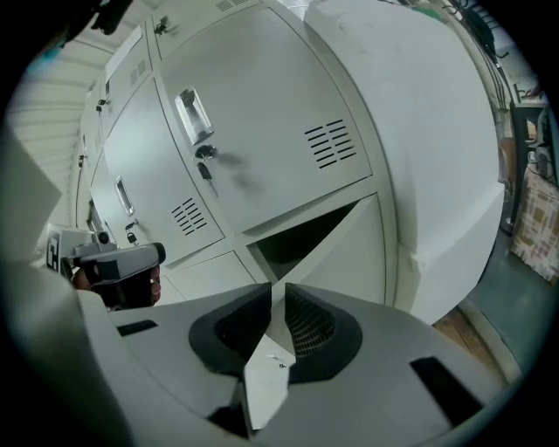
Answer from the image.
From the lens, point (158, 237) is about 25.2 cm away.
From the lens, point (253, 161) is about 18.4 cm away.
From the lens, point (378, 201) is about 19.9 cm away.
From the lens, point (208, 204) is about 22.7 cm away.
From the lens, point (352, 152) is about 17.6 cm away.
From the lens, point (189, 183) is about 21.4 cm away.
